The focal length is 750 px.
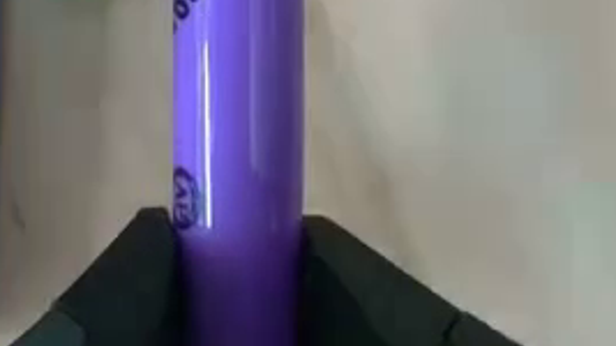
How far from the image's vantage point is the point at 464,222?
148 millimetres

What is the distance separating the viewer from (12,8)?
0.424ft

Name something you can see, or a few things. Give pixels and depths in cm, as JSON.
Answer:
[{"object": "purple marker", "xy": [238, 49], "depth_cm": 9.4}]

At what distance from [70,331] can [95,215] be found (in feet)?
0.232

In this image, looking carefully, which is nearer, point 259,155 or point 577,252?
point 259,155

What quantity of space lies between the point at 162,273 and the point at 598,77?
10.1 cm

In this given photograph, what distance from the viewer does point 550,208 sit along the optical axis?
0.150m

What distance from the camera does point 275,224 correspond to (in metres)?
0.098

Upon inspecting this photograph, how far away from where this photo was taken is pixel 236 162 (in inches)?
3.76

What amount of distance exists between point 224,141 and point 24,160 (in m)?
0.056

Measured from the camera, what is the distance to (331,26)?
14.0 centimetres

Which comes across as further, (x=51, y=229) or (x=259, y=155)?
(x=51, y=229)

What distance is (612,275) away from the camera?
0.154 meters

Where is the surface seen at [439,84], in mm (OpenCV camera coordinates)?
(24, -17, 145)

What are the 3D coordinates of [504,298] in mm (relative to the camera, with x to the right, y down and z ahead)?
(36, 23, 150)

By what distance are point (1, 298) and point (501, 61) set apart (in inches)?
4.07

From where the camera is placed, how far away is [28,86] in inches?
5.16
